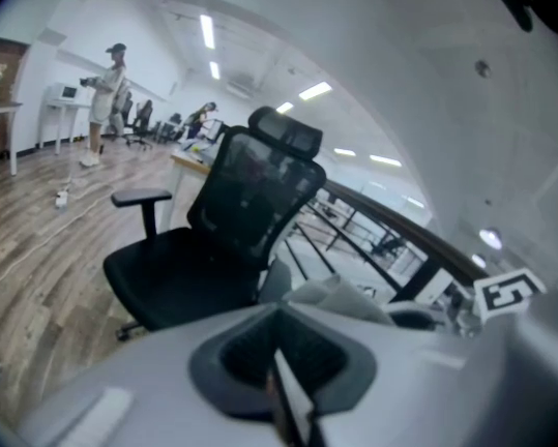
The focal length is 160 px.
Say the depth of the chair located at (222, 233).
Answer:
70.8cm
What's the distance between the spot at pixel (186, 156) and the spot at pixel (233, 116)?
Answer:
594.4cm
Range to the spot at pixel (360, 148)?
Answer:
463.9cm
